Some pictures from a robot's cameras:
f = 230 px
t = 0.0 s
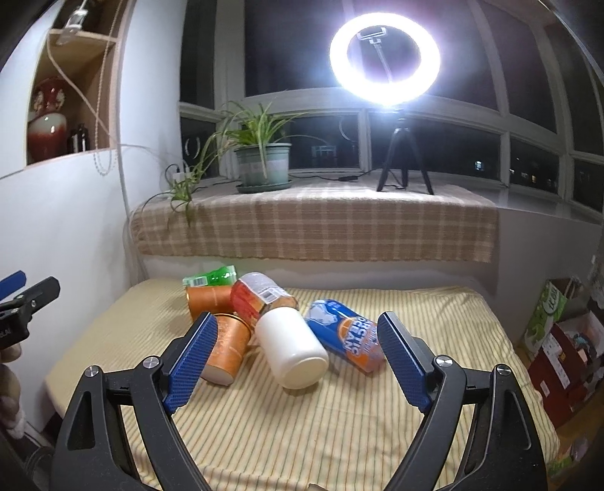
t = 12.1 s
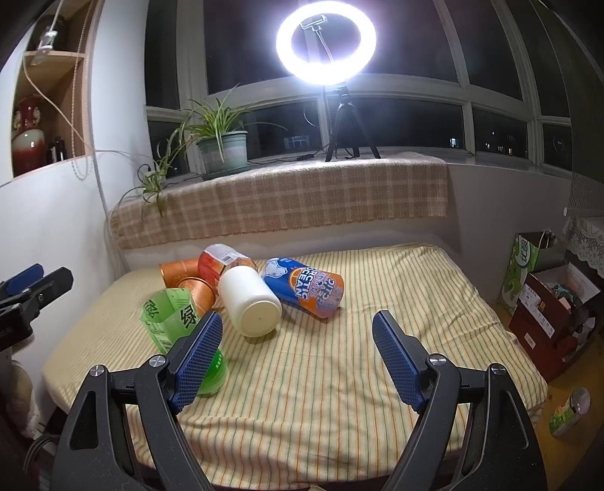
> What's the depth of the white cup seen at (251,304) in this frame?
The white cup seen at (251,304) sits about 0.279m away.
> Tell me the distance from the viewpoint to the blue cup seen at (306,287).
0.315m from the camera.
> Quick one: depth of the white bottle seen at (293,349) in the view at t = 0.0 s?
That's 0.247m.
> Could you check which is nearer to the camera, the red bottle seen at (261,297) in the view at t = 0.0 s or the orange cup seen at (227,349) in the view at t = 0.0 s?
The orange cup.
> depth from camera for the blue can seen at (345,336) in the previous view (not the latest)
Roughly 0.283m.
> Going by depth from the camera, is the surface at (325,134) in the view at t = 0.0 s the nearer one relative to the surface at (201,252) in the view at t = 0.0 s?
No.
